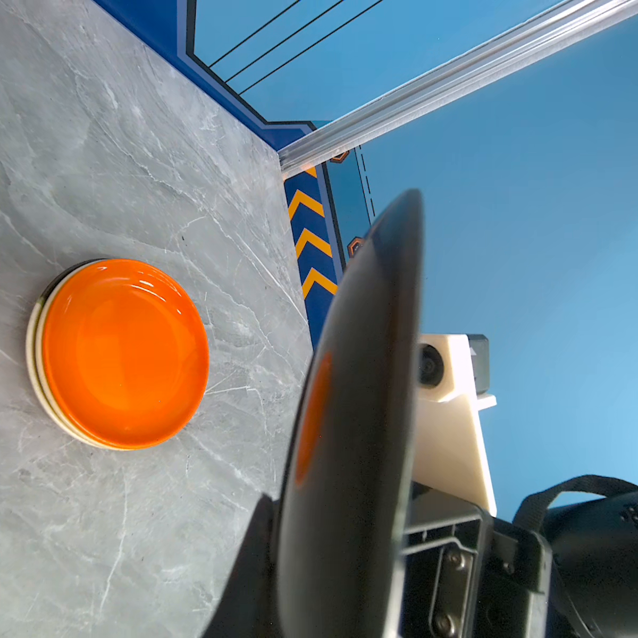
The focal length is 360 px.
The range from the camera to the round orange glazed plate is 321 mm.
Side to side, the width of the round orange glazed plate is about 158 mm.
